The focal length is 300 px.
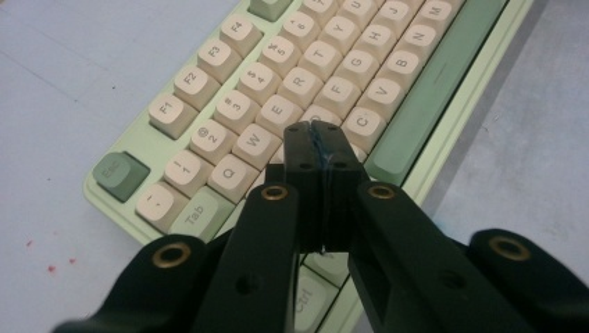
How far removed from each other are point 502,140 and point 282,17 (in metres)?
0.13

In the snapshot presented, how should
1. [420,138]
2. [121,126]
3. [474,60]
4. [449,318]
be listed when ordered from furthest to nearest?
1. [121,126]
2. [474,60]
3. [420,138]
4. [449,318]

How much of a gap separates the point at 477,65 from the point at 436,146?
0.164 feet

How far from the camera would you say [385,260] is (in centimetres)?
6.2

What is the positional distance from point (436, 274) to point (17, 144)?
0.852ft

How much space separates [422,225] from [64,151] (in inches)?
8.60

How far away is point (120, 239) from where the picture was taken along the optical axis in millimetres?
164

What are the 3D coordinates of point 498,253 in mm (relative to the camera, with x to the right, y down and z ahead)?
(42, 18, 61)

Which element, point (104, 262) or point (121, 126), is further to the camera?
point (121, 126)

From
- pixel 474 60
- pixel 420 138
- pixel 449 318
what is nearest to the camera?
pixel 449 318

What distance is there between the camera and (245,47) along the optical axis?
159 mm

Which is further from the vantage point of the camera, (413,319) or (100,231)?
(100,231)

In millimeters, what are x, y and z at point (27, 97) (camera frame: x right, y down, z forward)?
(-193, -50, 216)

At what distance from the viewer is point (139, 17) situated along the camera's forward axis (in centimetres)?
23.2

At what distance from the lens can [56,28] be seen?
242mm

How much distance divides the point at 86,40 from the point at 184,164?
175mm

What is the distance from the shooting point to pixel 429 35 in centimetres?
14.8

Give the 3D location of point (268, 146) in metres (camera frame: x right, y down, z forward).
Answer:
(-0.011, -0.009, 0.138)

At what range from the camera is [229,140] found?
0.462 feet

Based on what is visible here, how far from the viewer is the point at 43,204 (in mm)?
180

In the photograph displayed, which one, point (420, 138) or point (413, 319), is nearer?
point (413, 319)

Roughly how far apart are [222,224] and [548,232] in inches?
5.72

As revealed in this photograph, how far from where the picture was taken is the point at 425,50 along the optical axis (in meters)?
0.15
